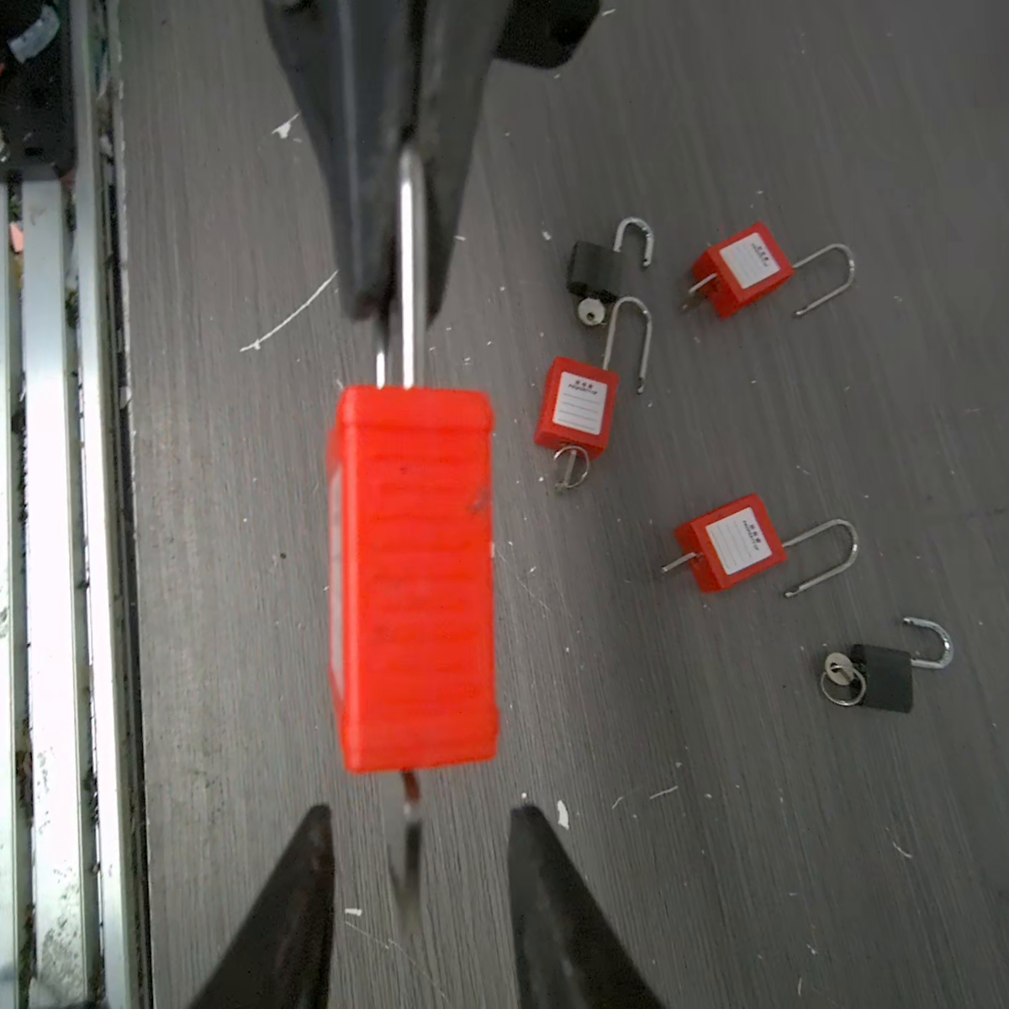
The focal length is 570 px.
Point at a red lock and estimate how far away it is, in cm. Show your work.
Location: (578, 393)
Opposite edges: (552, 364), (614, 404)
Size in the image = sqrt((614 - 552)**2 + (404 - 364)**2) = 74 px
True size ~ 4.1 cm
Depth = focal length * true size / size in the image = 570 * 4.1 / 74 = 31.6 cm
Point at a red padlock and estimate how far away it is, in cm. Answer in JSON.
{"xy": [729, 541], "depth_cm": 31.4}
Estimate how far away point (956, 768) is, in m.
0.323
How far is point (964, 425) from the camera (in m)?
0.365
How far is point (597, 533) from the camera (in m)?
0.330
